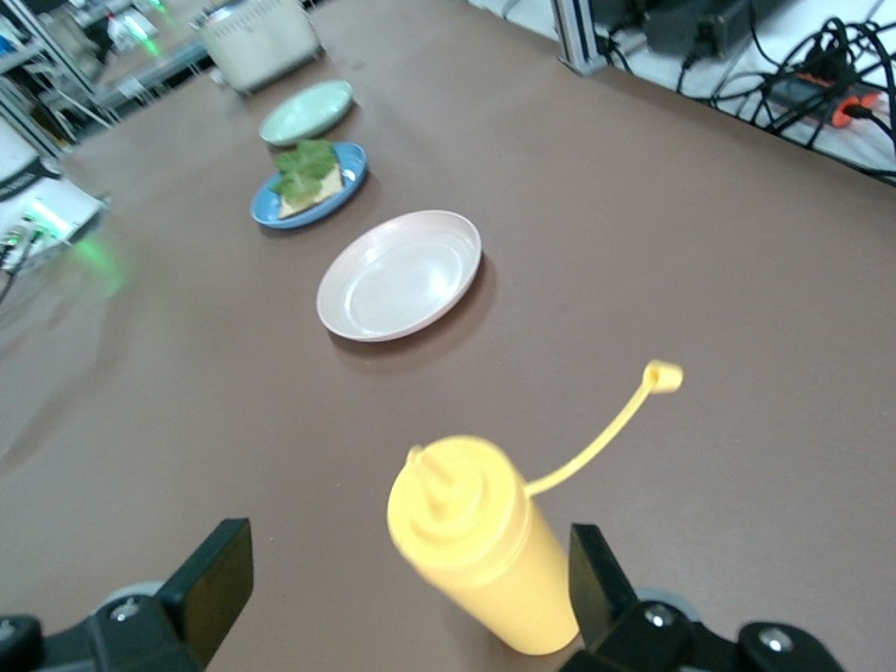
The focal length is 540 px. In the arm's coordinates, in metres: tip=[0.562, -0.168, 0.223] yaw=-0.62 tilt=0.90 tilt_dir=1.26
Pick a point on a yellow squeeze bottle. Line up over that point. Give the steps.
Yellow squeeze bottle: pixel (468, 524)
Going straight down, the gripper lands at: (570, 670)
Offset right in the picture ≈ -0.001 m
Offset up in the picture ≈ 0.024 m
Picture right, in the arm's axes = (cos(yaw), sin(yaw)) = (cos(-0.62), sin(-0.62)) = (0.814, -0.581)
Picture up, in the arm's axes = (-sin(yaw), cos(yaw)) = (0.581, 0.814)
Move = offset right · picture right + offset up · picture up = -0.001 · (0.814, -0.581) + 0.024 · (0.581, 0.814) = (0.013, 0.020) m
Goal = tip + move = (0.562, -0.168) + (0.013, 0.020) = (0.575, -0.148) m
Length of the move = √(0.013² + 0.020²) = 0.024 m
Already lined up (within 0.02 m)? 0.024 ≥ 0.02, so no
